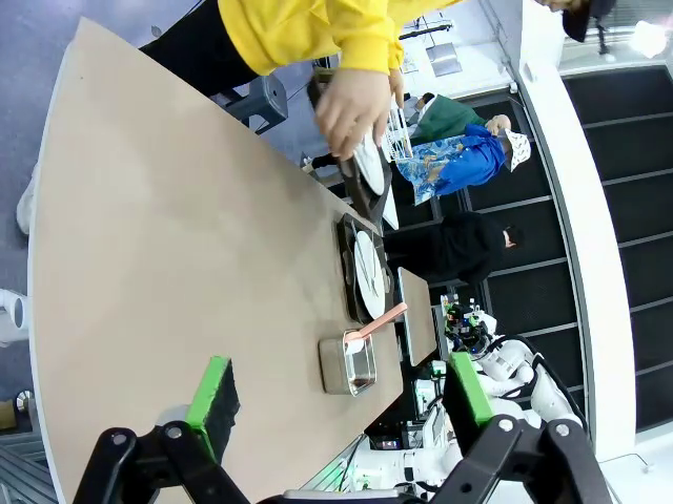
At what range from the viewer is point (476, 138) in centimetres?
213.6

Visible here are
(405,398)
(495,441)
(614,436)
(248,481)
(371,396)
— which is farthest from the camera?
(614,436)

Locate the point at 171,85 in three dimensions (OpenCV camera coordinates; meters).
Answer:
(-0.213, -0.224, 0.431)

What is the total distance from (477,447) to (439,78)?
4.68m

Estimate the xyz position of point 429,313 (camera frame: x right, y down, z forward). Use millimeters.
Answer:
(736, 439, 2926)

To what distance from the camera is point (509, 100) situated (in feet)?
12.91

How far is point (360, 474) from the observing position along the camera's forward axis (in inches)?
40.68

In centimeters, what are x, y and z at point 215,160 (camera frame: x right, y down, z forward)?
(-16.9, -13.6, 50.4)

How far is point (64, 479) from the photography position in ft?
0.68

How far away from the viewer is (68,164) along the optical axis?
0.908 feet

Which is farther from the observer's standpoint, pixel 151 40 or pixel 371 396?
pixel 151 40

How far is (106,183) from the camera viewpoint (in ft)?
1.05

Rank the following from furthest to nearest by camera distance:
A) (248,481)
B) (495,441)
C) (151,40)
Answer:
(151,40) > (248,481) > (495,441)

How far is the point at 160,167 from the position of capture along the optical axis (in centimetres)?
39.8

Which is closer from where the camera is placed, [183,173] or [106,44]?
[106,44]

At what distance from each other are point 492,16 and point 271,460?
4.80 metres

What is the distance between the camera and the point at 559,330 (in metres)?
3.21

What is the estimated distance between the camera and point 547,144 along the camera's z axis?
11.329 feet

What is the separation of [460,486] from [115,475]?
0.277 ft

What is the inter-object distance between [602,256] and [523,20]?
2.47 meters

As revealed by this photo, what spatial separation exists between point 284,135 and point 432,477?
215.6 cm

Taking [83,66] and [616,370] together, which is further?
[616,370]

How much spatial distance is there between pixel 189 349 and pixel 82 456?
0.18m
